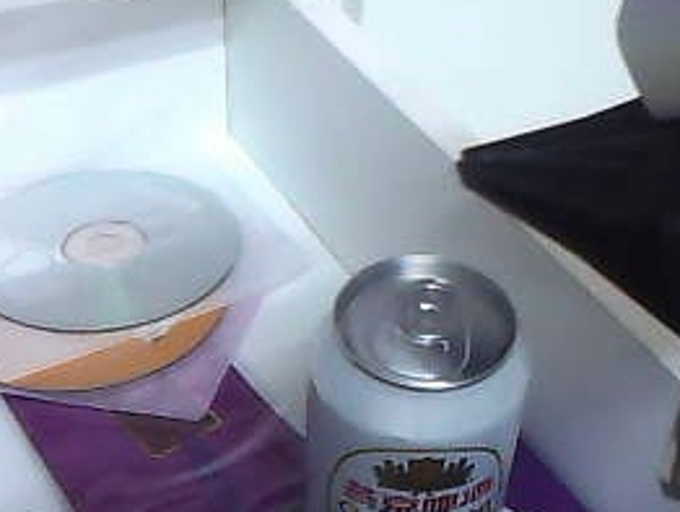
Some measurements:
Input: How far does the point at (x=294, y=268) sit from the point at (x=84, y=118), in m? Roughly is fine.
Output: 0.13
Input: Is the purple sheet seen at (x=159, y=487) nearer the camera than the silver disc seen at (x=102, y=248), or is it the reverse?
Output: purple sheet
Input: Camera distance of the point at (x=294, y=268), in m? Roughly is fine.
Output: 0.56
